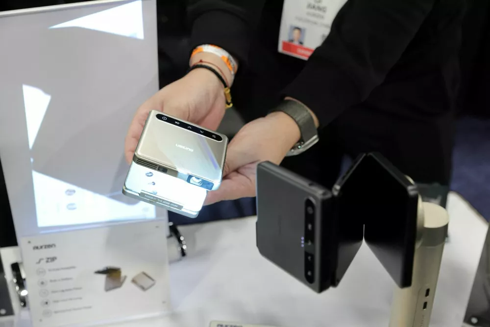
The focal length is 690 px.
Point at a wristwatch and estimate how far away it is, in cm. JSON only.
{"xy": [302, 123], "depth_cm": 77.2}
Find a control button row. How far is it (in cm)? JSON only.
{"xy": [189, 127], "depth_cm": 67.7}
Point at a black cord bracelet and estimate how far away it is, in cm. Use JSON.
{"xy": [219, 77], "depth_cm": 78.1}
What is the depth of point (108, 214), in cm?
75.5
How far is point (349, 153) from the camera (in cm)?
91.9
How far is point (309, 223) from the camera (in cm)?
56.0
